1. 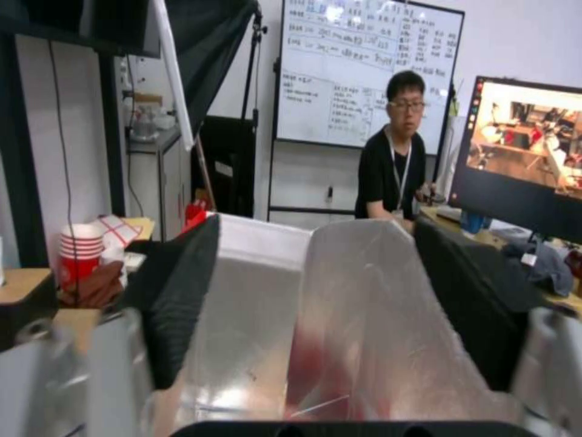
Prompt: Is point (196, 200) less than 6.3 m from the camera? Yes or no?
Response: yes

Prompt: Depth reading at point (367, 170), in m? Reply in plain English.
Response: Its depth is about 1.61 m.

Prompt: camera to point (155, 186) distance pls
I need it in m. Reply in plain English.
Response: 1.61 m, roughly.

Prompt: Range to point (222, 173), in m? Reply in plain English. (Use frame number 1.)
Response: I'd estimate 2.60 m.

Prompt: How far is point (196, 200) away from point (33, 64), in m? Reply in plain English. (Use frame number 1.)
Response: Just about 1.97 m.

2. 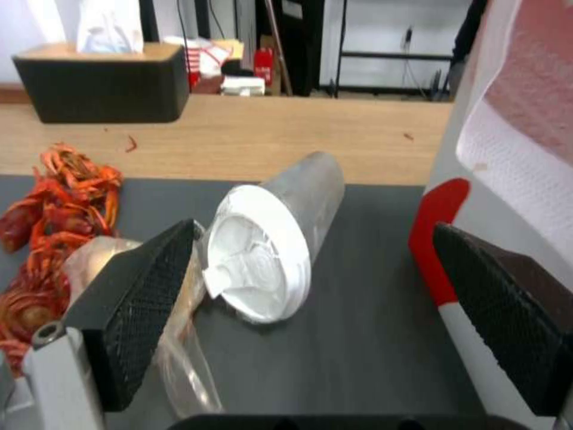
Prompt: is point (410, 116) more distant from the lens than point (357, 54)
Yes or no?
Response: no

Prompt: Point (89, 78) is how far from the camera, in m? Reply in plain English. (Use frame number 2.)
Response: Roughly 0.45 m from the viewpoint.

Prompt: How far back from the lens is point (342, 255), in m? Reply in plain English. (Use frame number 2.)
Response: 0.31 m or so.

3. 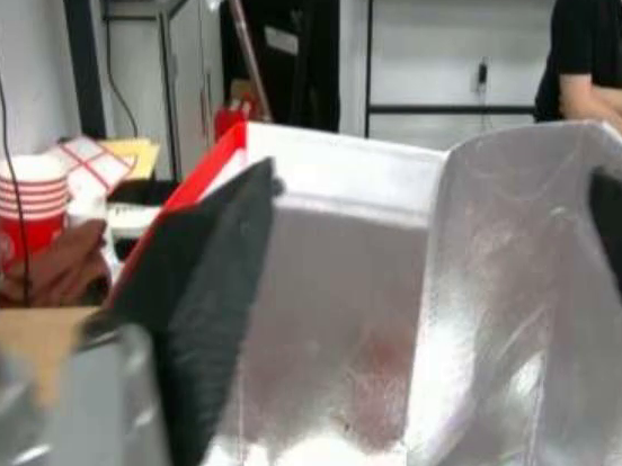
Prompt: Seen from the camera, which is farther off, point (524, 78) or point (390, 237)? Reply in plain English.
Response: The more distant is point (524, 78).

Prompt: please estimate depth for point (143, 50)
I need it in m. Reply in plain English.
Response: Somewhere near 1.65 m.

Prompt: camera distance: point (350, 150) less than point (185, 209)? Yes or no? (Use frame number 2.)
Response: no

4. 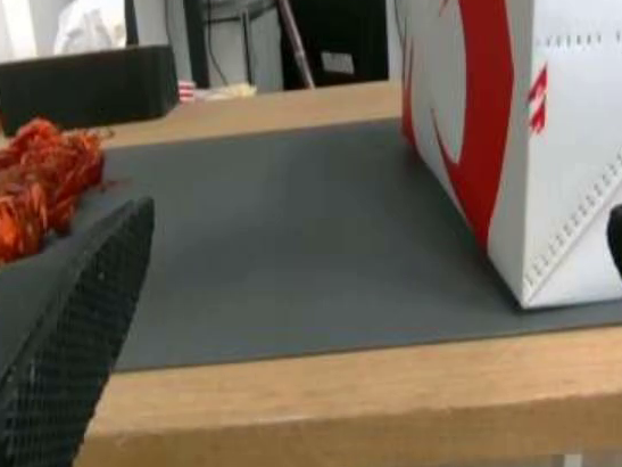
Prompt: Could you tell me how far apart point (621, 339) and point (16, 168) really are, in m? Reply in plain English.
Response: Straight line: 0.47 m.

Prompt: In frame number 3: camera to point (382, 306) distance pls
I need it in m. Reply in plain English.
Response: Looks like 0.33 m.

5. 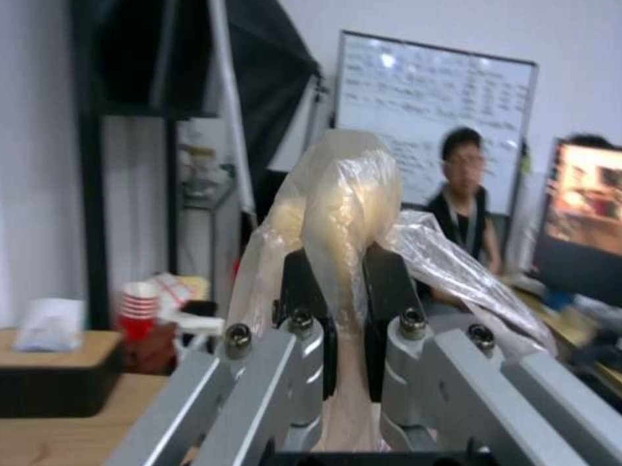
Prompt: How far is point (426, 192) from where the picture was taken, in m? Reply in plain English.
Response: That's 2.51 m.

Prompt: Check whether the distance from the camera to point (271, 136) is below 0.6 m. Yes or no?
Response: no

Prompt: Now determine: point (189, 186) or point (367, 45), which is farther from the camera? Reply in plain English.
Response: It would be point (367, 45).

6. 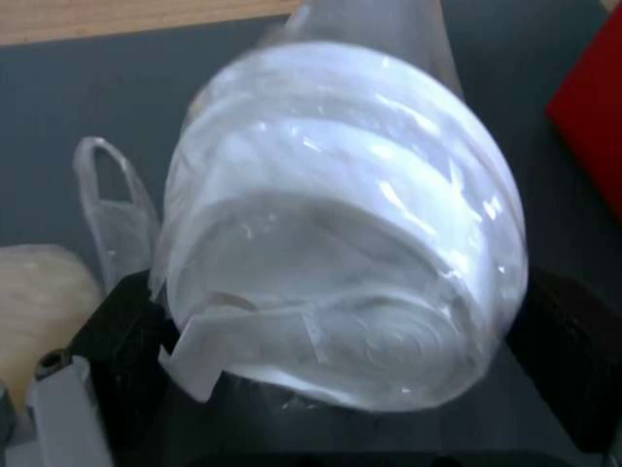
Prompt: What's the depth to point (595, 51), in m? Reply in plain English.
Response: Point (595, 51) sits about 0.15 m away.

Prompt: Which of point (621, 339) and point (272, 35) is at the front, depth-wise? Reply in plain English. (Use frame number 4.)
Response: It looks like point (621, 339) is nearer.

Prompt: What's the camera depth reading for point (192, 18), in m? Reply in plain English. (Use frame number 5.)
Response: I'd estimate 1.02 m.

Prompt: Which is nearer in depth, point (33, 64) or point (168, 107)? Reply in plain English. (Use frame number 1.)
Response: Point (33, 64) is closer to the camera.

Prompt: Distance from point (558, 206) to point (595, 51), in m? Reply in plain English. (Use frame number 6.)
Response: Roughly 0.06 m in a straight line.

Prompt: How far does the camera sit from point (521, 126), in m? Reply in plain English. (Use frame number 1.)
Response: The depth is 1.03 m.

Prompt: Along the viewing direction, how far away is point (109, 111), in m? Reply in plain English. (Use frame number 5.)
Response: I'd estimate 0.71 m.

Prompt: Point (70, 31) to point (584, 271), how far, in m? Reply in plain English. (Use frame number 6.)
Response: It's about 0.31 m.

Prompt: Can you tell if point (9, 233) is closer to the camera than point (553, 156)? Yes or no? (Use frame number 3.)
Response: no

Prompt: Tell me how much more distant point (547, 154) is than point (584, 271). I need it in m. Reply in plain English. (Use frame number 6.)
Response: Point (547, 154) sits 0.03 m further back.

